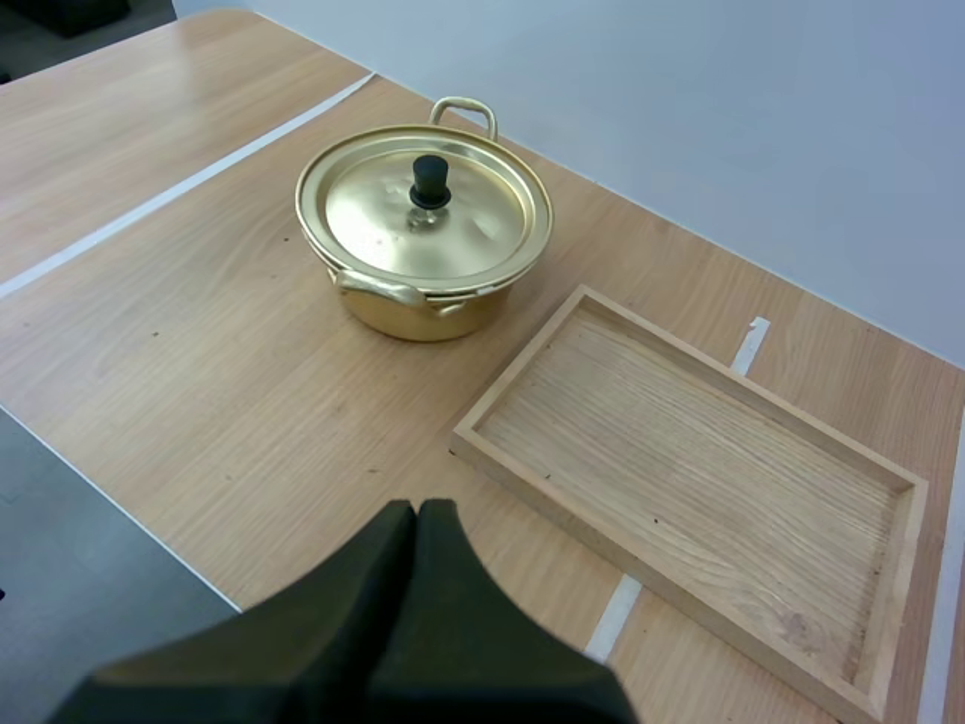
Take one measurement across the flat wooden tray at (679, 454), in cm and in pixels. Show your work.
Real size ~ 26.0 cm
Edges: (522, 351), (903, 615)
Size in pixels = sqrt((903 - 522)**2 + (615 - 351)**2) = 464 px
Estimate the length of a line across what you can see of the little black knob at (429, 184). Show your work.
Real size ~ 3.4 cm
Edges: (429, 154), (429, 210)
Size in pixels = 210 - 154 = 56 px
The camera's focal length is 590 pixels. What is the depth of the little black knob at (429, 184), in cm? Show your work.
Depth = focal length * real size / size in pixels = 590 * 3.4 / 56 = 35.8 cm
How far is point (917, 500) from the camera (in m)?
0.357
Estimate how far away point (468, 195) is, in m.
0.398
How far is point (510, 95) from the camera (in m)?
0.535
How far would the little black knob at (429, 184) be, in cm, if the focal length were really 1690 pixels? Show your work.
Depth = focal length * real size / size in pixels = 1690 * 3.4 / 56 = 102.6 cm
